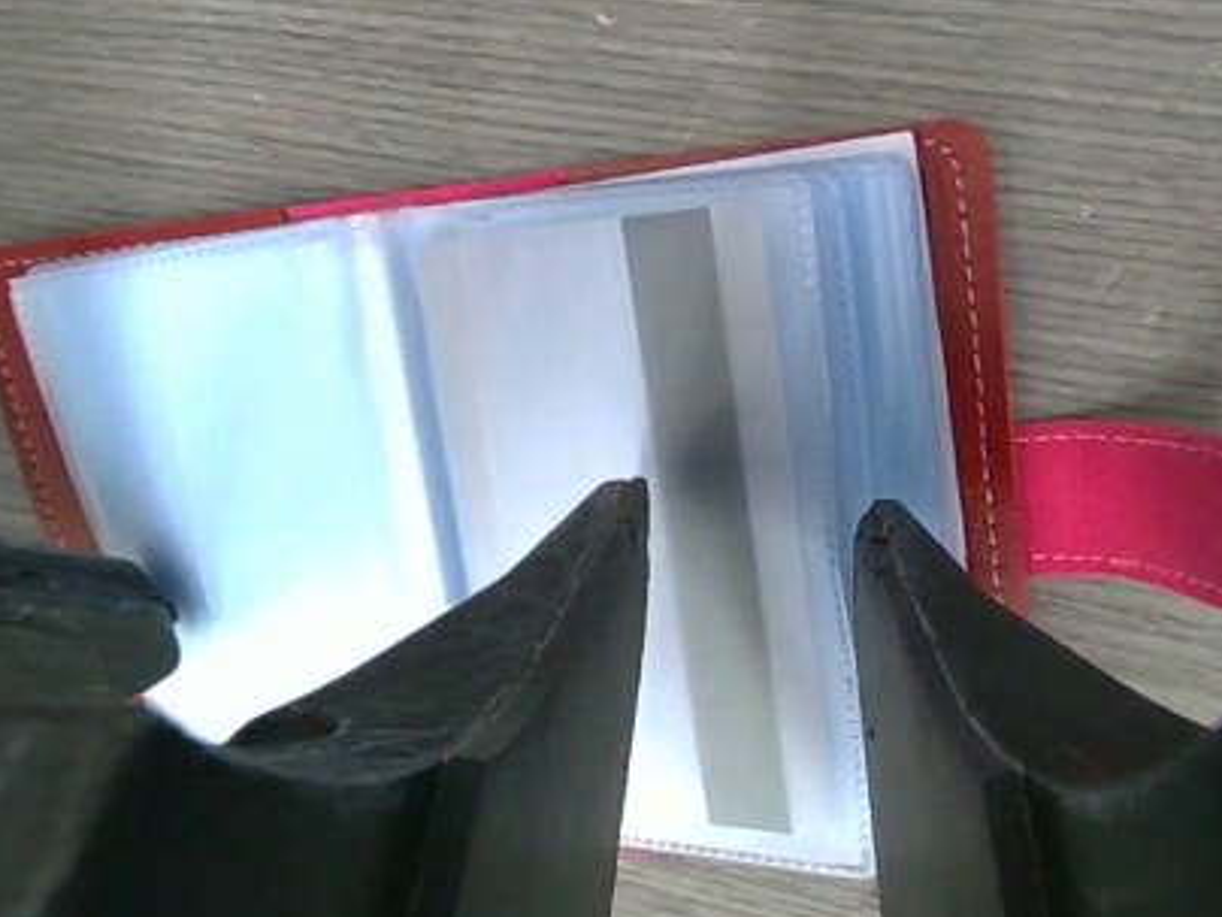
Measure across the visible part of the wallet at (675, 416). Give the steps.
Actual span ≈ 9.9 cm
Edge pixels: (641, 161), (734, 857)
Apparent span = √((734 - 641)² + (857 - 161)²) = 702 px
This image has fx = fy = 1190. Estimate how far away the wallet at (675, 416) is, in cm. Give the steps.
Depth = focal length · actual span / apparent span = 1190 · 9.9 / 702 = 16.8 cm
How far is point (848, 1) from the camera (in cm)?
15.5
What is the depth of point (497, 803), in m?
0.07
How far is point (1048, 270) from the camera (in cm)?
15.5
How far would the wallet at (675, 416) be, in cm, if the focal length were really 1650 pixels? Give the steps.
Depth = focal length · actual span / apparent span = 1650 · 9.9 / 702 = 23.3 cm
